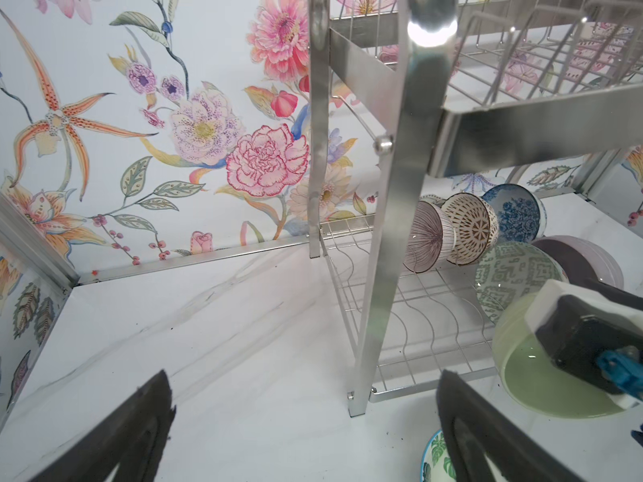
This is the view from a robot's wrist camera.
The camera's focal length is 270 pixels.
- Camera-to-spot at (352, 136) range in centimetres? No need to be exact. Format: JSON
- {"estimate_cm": 51}
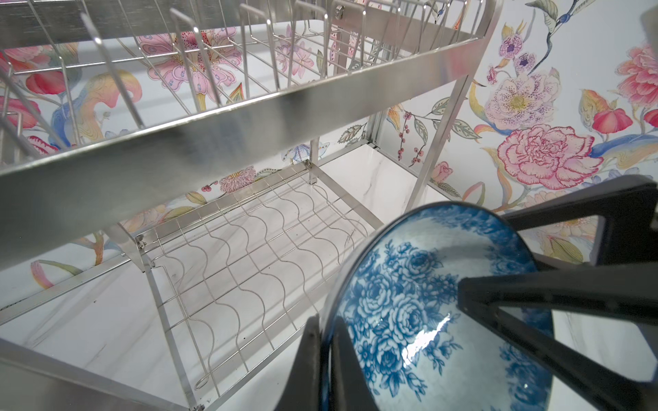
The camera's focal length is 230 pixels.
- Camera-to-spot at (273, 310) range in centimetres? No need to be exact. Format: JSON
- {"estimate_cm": 36}
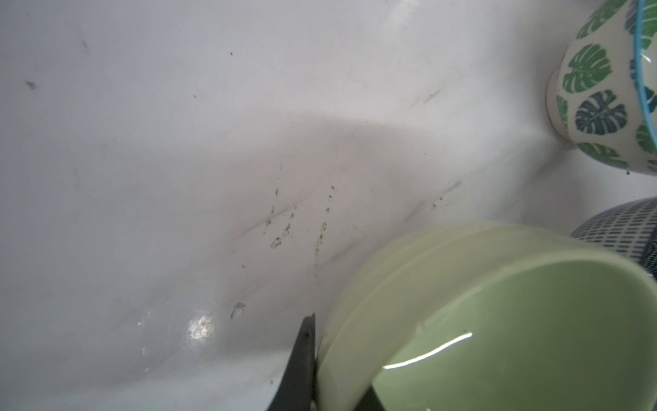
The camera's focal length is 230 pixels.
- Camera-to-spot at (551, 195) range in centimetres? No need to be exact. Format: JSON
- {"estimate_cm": 16}
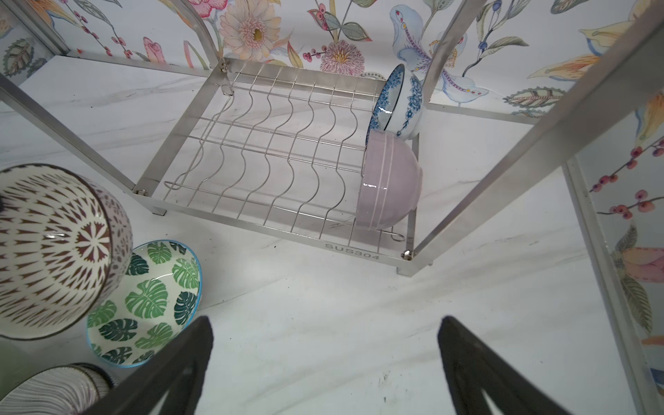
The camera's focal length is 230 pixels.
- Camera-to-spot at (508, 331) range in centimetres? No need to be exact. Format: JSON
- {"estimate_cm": 28}
